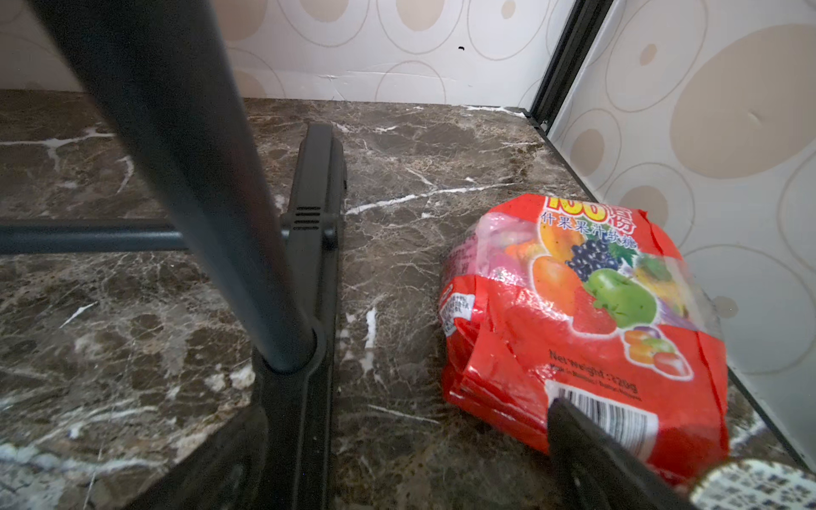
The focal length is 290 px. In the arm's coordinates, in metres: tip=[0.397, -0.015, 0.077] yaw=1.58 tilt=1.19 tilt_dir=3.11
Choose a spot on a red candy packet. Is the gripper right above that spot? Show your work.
Red candy packet: pixel (597, 308)
Where the gripper would land: (395, 452)
Offset right in the picture ≈ 0.106 m
Offset up in the picture ≈ 0.058 m
Picture right, in the arm's axes = (cos(yaw), sin(yaw)) = (cos(1.58), sin(1.58)) = (-0.009, 1.000)
Picture up, in the arm's axes = (-sin(yaw), cos(yaw)) = (-1.000, -0.009)
Move = offset right * picture right + offset up * picture up = 0.106 * (-0.009, 1.000) + 0.058 * (-1.000, -0.009) = (-0.059, 0.105) m
New position = tip + move = (0.397, -0.015) + (-0.059, 0.105) = (0.338, 0.090) m
Distance to move = sqrt((-0.059)^2 + 0.105^2) = 0.120 m
Lined up (within 0.02 m)? 0.120 >= 0.02, so no
